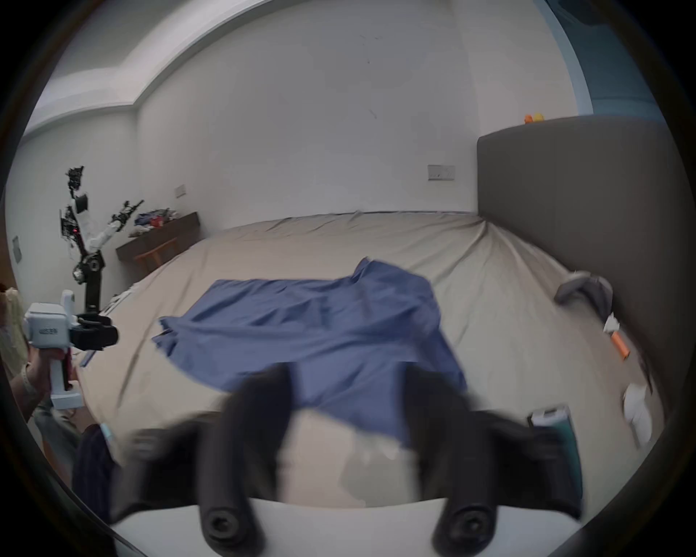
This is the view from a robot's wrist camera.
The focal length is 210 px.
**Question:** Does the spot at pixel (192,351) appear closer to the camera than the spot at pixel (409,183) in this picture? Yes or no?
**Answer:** yes

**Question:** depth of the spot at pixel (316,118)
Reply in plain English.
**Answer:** Roughly 1025 mm from the viewpoint.

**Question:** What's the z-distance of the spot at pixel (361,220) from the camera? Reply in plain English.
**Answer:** That's 1093 mm.

